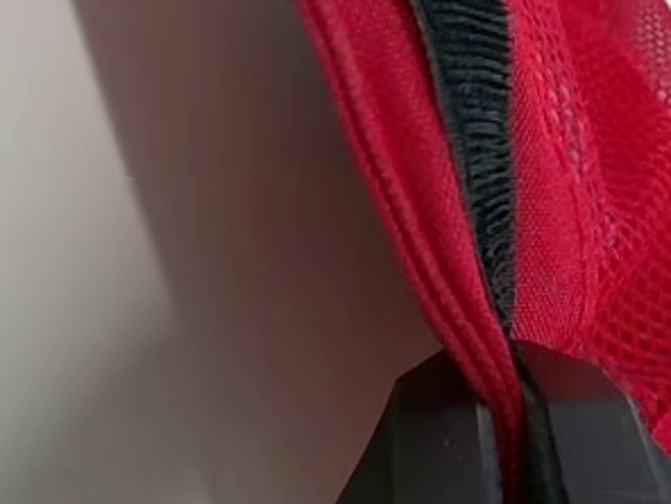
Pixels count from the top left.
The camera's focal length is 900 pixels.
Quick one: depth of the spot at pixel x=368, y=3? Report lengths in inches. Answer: ~3.5 inches
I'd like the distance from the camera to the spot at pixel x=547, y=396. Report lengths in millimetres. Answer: ~72 millimetres
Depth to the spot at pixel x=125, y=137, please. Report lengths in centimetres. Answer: ~11.1 centimetres
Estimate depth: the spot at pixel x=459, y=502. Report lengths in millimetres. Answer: ~64 millimetres
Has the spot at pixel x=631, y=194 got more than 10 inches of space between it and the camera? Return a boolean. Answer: False
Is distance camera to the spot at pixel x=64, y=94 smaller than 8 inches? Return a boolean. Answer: True
